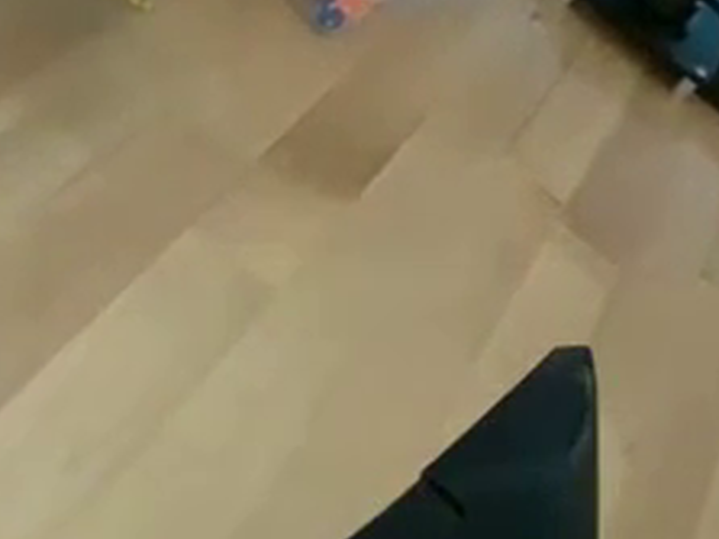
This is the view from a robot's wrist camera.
true distance the point at (459, 476) to the point at (388, 159) - 48.6cm
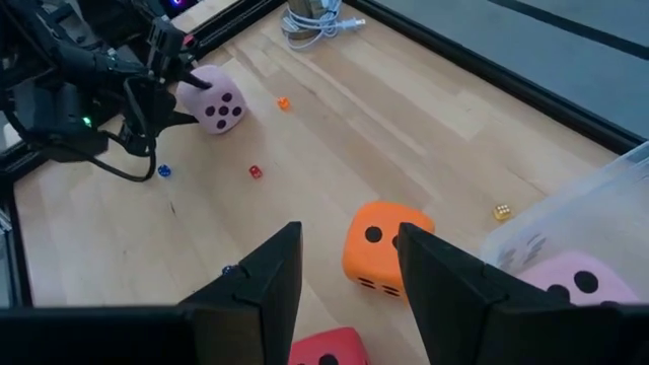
true distance the point at (243, 52) to the point at (61, 187) - 41.0cm
